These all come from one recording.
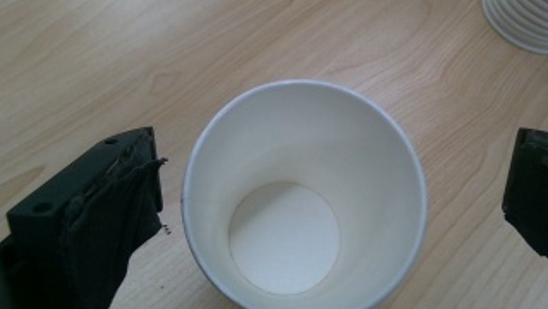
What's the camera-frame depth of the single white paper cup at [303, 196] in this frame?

0.188 m

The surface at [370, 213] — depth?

0.141 m

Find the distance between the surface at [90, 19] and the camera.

0.225 m

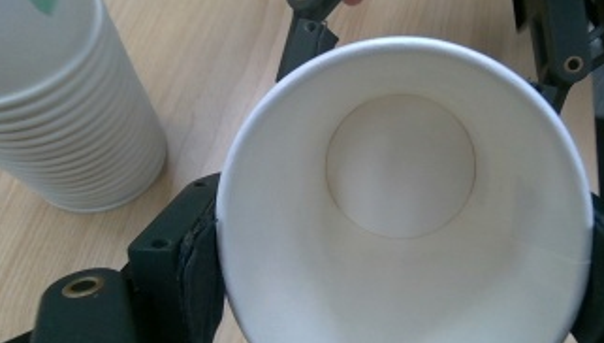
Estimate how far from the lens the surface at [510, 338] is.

0.080 m

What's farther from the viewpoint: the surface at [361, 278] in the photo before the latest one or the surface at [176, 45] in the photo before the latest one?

The surface at [176, 45] in the photo before the latest one

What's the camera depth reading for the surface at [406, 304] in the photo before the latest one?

0.172 m

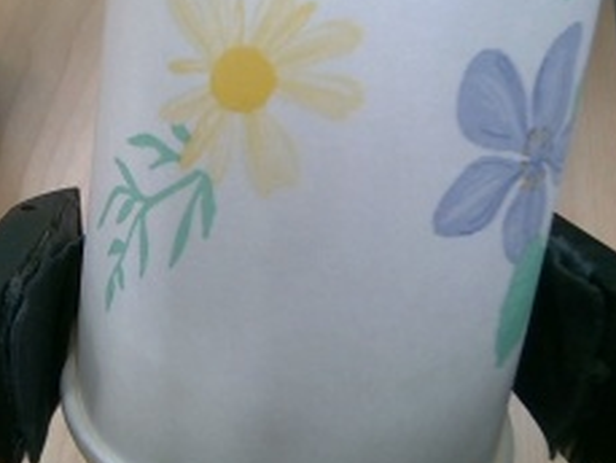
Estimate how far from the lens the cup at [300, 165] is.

0.059 m

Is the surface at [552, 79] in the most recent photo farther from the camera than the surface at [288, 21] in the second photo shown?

No

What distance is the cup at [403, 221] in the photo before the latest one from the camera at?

0.148 m

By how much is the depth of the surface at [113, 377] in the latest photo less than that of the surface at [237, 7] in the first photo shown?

0.164 m

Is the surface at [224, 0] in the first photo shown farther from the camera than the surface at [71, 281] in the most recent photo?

Yes

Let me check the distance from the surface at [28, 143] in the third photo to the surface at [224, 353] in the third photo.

0.184 m

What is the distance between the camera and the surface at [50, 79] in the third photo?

0.226 m

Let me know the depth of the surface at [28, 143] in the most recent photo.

0.212 m

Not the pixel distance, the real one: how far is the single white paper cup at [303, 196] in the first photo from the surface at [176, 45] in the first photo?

0.117 m

